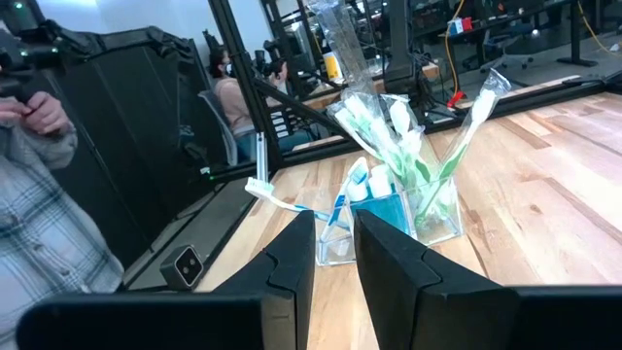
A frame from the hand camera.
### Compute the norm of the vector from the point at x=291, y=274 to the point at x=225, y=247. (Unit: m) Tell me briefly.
approx 0.49 m

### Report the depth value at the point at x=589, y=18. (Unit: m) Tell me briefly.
Around 4.17 m.

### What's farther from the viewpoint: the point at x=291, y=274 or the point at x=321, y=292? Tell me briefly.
The point at x=321, y=292, by depth.

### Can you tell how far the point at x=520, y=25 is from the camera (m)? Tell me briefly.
Close to 4.13 m.

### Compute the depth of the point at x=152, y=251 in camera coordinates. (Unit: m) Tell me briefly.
Somewhere near 2.67 m.

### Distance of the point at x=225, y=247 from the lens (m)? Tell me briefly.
Depth: 0.53 m.

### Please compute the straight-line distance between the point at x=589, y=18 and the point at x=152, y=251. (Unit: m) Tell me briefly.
The distance is about 5.89 m.

